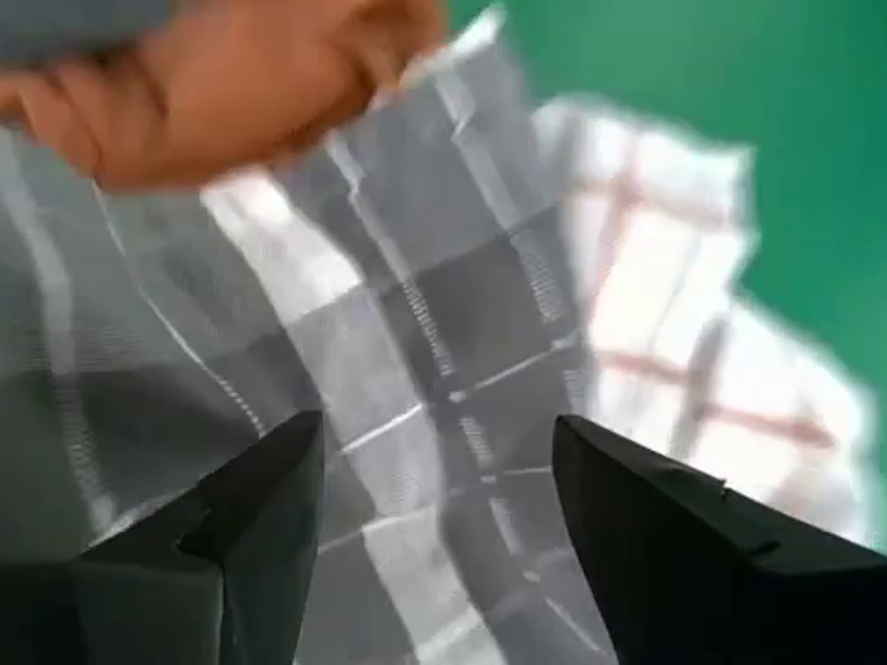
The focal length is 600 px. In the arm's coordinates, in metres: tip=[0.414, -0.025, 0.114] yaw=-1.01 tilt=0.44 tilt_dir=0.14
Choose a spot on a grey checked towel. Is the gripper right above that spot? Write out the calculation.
Grey checked towel: at (396, 316)
Spot straight below the gripper: (355, 397)
Offset right in the image ≈ 0.000 m
Offset up in the image ≈ 0.025 m
Image right, in the arm's axes = (cos(yaw), sin(yaw)) = (cos(-1.01), sin(-1.01)) = (0.532, -0.847)
Image up, in the arm's axes = (-sin(yaw), cos(yaw)) = (0.847, 0.532)
Move = offset right · image right + offset up · image up = 0.000 · (0.532, -0.847) + 0.025 · (0.847, 0.532) = (0.021, 0.013) m
Target = tip + move = (0.414, -0.025) + (0.021, 0.013) = (0.435, -0.012) m
Distance to move = √(0.021² + 0.013²) = 0.025 m
Lined up (within 0.02 m)? 0.025 ≥ 0.02, so no
